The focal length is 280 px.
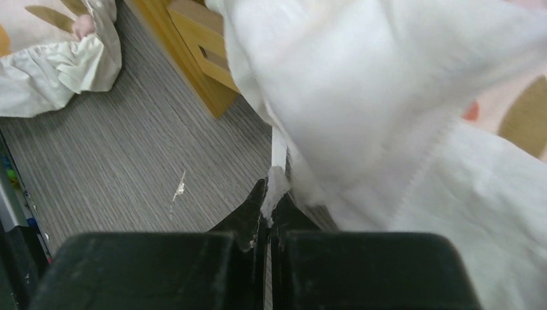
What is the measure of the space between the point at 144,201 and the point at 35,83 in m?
0.132

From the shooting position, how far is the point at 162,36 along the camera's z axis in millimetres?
171

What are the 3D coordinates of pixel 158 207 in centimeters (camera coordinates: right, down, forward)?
(-8.5, 3.7, 20.2)

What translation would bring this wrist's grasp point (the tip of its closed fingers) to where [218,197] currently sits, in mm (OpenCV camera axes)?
(-38, 13, 51)

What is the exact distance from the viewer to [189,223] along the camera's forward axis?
7.73 inches

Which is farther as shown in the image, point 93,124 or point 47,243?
point 93,124

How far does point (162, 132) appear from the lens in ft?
0.729

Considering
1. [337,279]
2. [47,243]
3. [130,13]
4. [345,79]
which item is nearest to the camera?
[337,279]

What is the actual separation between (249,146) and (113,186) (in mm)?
108

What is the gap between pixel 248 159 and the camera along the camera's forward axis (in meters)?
0.207

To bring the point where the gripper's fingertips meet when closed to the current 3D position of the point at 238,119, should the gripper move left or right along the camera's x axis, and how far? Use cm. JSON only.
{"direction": "left", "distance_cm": 2.6}

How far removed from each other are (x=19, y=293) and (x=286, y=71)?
237mm

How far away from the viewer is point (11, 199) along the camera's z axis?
21.6cm

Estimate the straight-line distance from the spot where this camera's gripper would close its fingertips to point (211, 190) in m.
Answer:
0.069

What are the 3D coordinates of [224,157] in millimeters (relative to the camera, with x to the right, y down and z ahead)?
(-38, 1, 210)

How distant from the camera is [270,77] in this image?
0.091 meters

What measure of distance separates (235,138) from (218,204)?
0.168 ft

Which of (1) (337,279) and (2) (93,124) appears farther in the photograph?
(2) (93,124)

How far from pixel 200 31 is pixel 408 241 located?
0.506 ft

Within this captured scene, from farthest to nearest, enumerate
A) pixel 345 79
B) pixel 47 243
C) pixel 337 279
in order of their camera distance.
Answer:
pixel 47 243
pixel 345 79
pixel 337 279

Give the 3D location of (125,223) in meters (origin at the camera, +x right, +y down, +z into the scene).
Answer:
(-0.109, 0.049, 0.201)

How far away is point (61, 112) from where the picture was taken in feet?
0.783

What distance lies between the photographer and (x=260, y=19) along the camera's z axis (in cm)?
9.6

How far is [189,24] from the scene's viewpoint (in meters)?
0.155

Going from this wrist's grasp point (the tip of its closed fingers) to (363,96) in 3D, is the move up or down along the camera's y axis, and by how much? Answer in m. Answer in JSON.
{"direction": "up", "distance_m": 0.035}

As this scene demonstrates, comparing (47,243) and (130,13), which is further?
(130,13)
